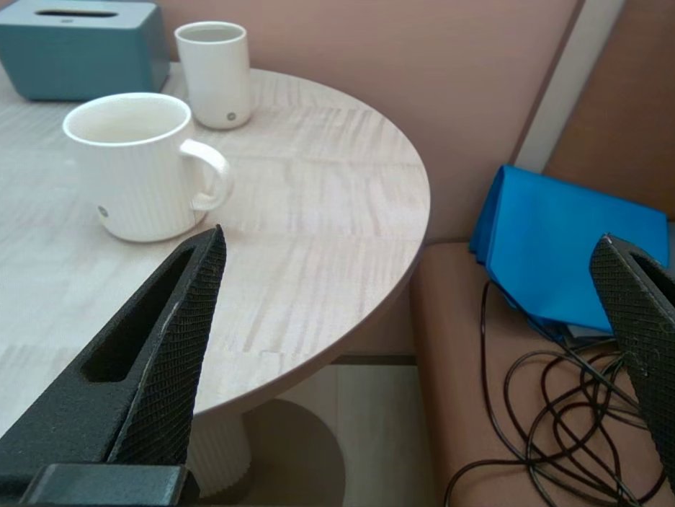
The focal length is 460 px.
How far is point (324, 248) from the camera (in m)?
0.395
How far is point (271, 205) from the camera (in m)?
0.440
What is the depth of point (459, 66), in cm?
73.1
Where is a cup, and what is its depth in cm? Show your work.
Location: (133, 166)
Edge pixels: (86, 198), (188, 134)
Size in pixels = sqrt((188 - 86)**2 + (198 - 134)**2) = 120 px
Physical size ~ 9.7 cm
Depth = focal length * physical size / size in pixels = 460 * 9.7 / 120 = 37.2 cm
